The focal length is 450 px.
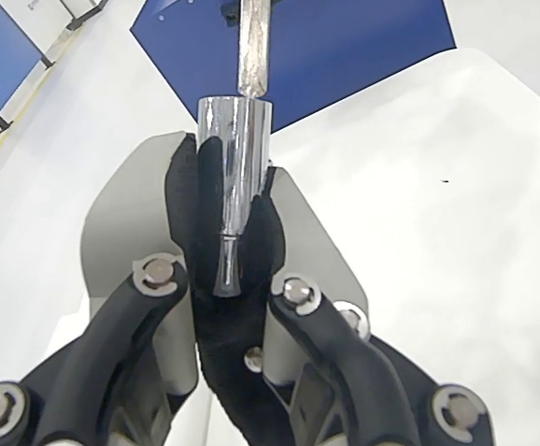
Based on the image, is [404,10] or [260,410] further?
[404,10]

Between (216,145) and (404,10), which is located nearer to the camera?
(216,145)

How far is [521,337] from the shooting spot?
0.327 meters

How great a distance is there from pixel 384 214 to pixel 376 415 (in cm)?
40.2

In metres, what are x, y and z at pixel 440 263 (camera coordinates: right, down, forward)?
(0.144, 0.034, 0.394)

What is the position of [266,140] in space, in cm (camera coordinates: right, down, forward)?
(-0.1, -2.1, 11.4)

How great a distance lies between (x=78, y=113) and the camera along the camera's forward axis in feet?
10.674

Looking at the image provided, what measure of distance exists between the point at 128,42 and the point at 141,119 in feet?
6.136

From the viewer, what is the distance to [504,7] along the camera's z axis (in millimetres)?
1657

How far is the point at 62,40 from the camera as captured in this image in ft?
18.591

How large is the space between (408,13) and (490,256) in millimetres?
396

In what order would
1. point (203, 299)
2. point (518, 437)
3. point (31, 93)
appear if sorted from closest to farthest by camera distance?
point (203, 299), point (518, 437), point (31, 93)

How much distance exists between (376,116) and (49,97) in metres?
4.302

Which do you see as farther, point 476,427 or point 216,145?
point 216,145

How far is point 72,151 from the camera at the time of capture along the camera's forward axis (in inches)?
109.00

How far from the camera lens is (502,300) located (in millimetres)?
350

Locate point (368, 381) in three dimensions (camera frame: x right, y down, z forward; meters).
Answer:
(0.016, 0.025, 0.075)

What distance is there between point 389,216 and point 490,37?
1.463m

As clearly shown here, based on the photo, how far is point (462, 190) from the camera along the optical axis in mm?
433

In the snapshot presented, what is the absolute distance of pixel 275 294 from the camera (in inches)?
3.49

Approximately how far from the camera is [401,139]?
0.517m

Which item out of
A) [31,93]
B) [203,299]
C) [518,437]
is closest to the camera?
[203,299]

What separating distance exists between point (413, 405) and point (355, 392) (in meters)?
0.012
